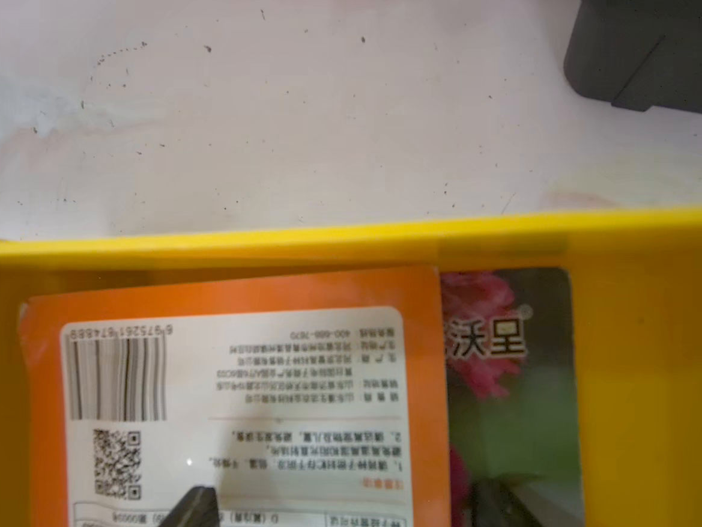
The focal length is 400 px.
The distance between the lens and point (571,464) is 9.1 cm.
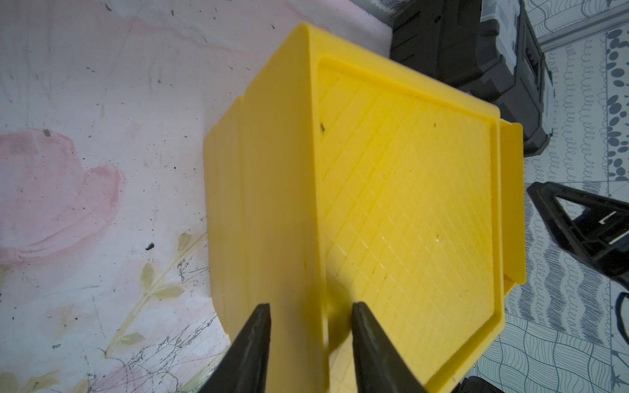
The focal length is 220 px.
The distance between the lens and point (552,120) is 50.3 cm.
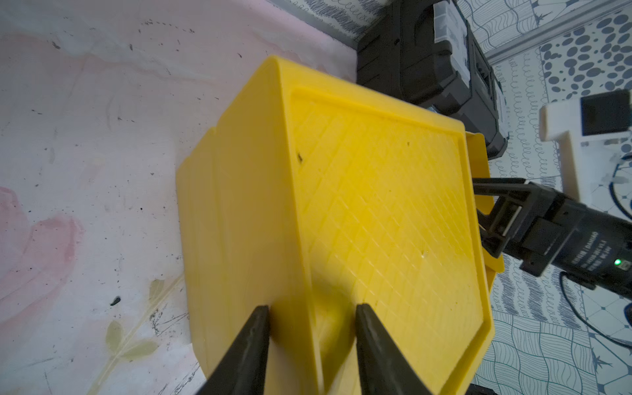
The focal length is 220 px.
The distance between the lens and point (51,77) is 19.5 cm.
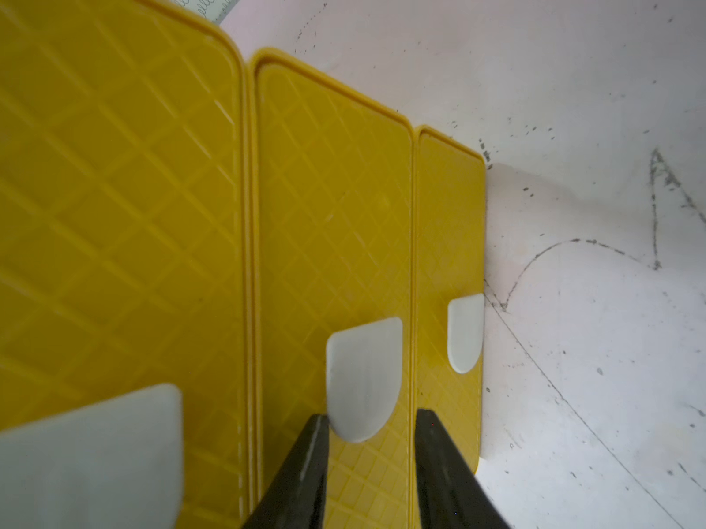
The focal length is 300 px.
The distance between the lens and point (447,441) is 7.8 cm.
